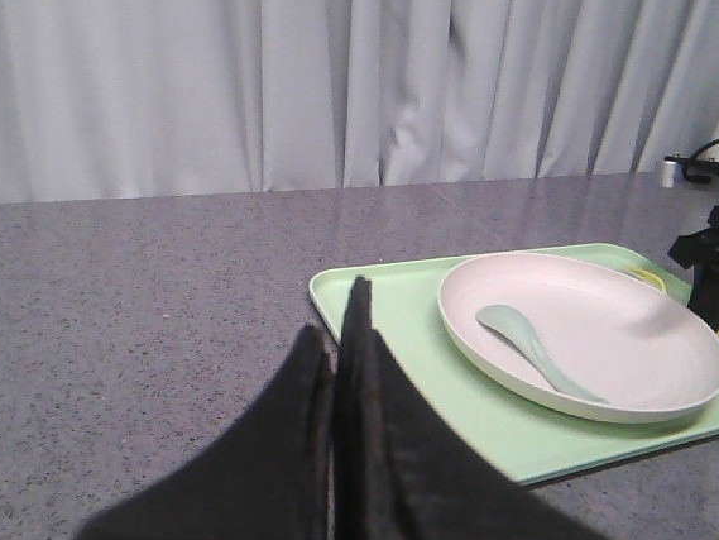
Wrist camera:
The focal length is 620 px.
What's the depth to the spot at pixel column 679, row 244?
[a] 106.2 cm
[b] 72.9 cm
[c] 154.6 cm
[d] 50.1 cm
d
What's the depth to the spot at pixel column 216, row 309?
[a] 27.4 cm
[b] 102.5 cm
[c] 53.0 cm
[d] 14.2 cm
c
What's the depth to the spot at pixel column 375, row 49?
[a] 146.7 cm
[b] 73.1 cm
b
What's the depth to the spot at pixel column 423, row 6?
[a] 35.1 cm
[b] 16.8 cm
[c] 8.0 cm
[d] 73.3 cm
d
